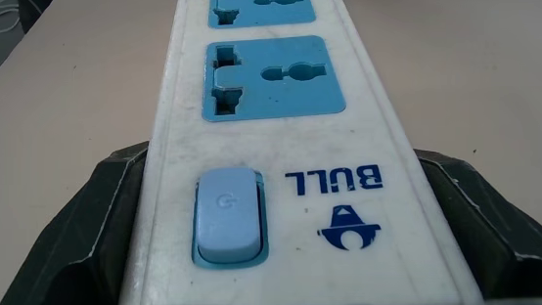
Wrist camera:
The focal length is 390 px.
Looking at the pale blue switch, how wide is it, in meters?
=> 0.010 m
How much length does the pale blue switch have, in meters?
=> 0.016 m
